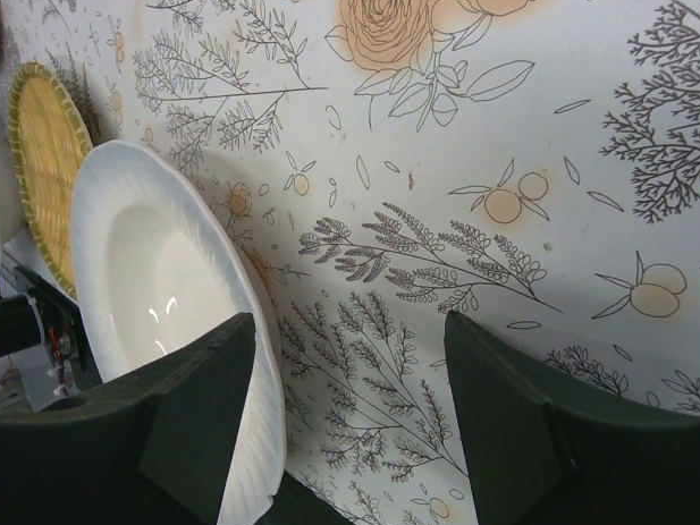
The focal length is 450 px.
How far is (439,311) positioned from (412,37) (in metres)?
0.093

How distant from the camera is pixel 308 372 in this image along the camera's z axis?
220mm

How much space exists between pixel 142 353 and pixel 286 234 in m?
0.159

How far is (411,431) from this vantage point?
0.184 m

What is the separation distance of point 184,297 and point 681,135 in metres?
0.246

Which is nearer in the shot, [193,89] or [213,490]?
[213,490]

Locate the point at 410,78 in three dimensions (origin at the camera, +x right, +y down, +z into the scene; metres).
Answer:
(0.020, -0.061, 0.147)

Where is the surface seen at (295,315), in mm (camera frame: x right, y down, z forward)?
(-26, 26, 216)

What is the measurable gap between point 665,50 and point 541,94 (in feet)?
0.094

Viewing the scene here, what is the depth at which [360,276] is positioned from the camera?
7.17 inches

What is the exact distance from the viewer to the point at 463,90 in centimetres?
13.6

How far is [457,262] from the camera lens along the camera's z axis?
15.2 centimetres

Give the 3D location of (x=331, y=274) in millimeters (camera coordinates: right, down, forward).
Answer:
(-8, 5, 193)

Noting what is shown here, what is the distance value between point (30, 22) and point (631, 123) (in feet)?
1.402

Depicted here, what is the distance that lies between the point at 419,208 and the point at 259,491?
0.142 metres

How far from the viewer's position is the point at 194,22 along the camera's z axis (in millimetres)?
214

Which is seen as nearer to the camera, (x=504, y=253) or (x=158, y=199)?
(x=504, y=253)

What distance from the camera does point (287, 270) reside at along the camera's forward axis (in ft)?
0.694

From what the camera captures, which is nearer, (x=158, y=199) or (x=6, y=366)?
(x=158, y=199)

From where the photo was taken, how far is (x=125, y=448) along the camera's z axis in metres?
0.066

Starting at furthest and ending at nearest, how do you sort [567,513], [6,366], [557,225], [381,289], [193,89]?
1. [6,366]
2. [193,89]
3. [381,289]
4. [557,225]
5. [567,513]

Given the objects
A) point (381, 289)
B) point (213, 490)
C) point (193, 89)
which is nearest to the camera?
point (213, 490)

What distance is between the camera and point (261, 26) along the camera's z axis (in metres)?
0.185
